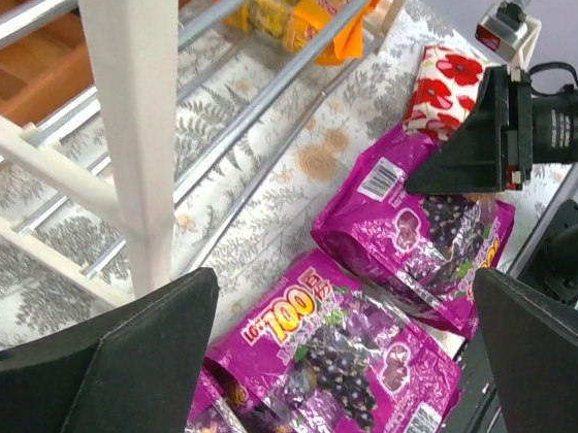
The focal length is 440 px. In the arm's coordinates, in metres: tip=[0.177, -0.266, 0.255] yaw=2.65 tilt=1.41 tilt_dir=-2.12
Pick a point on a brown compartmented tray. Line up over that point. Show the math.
Brown compartmented tray: pixel (3, 76)
Where the gripper would land: (254, 370)
Gap right in the picture ≈ -0.226 m
Gap up in the picture ≈ 0.217 m
Picture right, in the arm's axes = (cos(yaw), sin(yaw)) = (cos(2.65), sin(2.65)) = (-0.882, 0.472)
Picture up, in the arm's axes = (-sin(yaw), cos(yaw)) = (-0.472, -0.882)
Move = gap right × picture right + gap up × picture up = -0.226 × (-0.882, 0.472) + 0.217 × (-0.472, -0.882) = (0.097, -0.298) m
Target = tip + move = (0.177, -0.266) + (0.097, -0.298) = (0.274, -0.564) m
Distance to move = √(0.097² + (-0.298)²) = 0.313 m
Lined up before moving (within 0.02 m)? 0.313 ≥ 0.02, so no
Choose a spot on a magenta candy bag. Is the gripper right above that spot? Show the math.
Magenta candy bag: pixel (414, 242)
Where the gripper would land: (254, 370)
Gap right in the picture ≈ 0.114 m
Gap up in the picture ≈ 0.105 m
Picture right, in the arm's axes = (cos(yaw), sin(yaw)) = (cos(2.65), sin(2.65)) = (-0.882, 0.472)
Picture up, in the arm's axes = (-sin(yaw), cos(yaw)) = (-0.472, -0.882)
Move = gap right × picture right + gap up × picture up = 0.114 × (-0.882, 0.472) + 0.105 × (-0.472, -0.882) = (-0.150, -0.039) m
Target = tip + move = (0.177, -0.266) + (-0.150, -0.039) = (0.027, -0.305) m
Distance to move = √((-0.150)² + (-0.039)²) = 0.155 m
Lined up (within 0.02 m)? 0.155 ≥ 0.02, so no
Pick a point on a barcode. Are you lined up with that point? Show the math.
Barcode: pixel (386, 174)
Where the gripper would land: (254, 370)
Gap right in the picture ≈ 0.087 m
Gap up in the picture ≈ 0.161 m
Picture right, in the arm's axes = (cos(yaw), sin(yaw)) = (cos(2.65), sin(2.65)) = (-0.882, 0.472)
Picture up, in the arm's axes = (-sin(yaw), cos(yaw)) = (-0.472, -0.882)
Move = gap right × picture right + gap up × picture up = 0.087 × (-0.882, 0.472) + 0.161 × (-0.472, -0.882) = (-0.153, -0.101) m
Target = tip + move = (0.177, -0.266) + (-0.153, -0.101) = (0.024, -0.367) m
Distance to move = √((-0.153)² + (-0.101)²) = 0.183 m
Lined up (within 0.02 m)? 0.183 ≥ 0.02, so no
